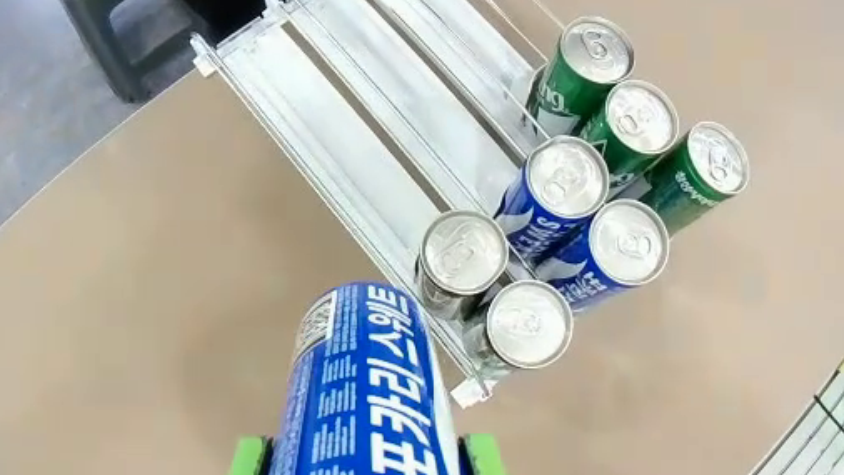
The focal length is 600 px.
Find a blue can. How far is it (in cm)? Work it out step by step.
Position in the image: (561, 185)
Opposite edges: (522, 167), (580, 225)
Size in the image = sqrt((580 - 522)**2 + (225 - 167)**2) = 82 px
Physical size ~ 4.8 cm
Distance from the camera = focal length * physical size / size in the image = 600 * 4.8 / 82 = 35.1 cm
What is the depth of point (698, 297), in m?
0.464
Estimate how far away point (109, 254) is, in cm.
48.3
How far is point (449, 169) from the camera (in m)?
0.481
